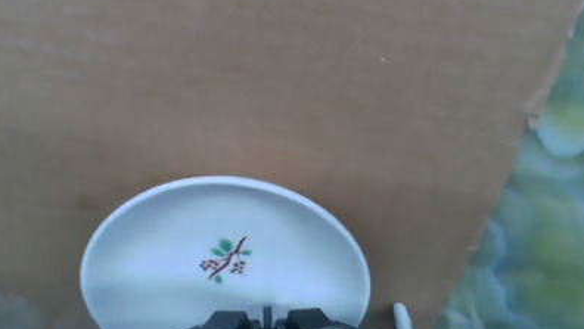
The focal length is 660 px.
> distance camera the point at (211, 164)
[mm] No need to be exact.
~228 mm.
> Please estimate how far the point at (12, 155) lies from the point at (211, 164). [mm] No need to be exact.
~68 mm.
> distance the point at (540, 111) and the point at (462, 230)
[mm] No need to be exact.
~55 mm.
> The point at (462, 230) is how far from the camera? [mm] No need to be exact.
~249 mm.
> How far is the point at (37, 272) away from the point at (443, 312)? [mm] No need to be exact.
~165 mm.
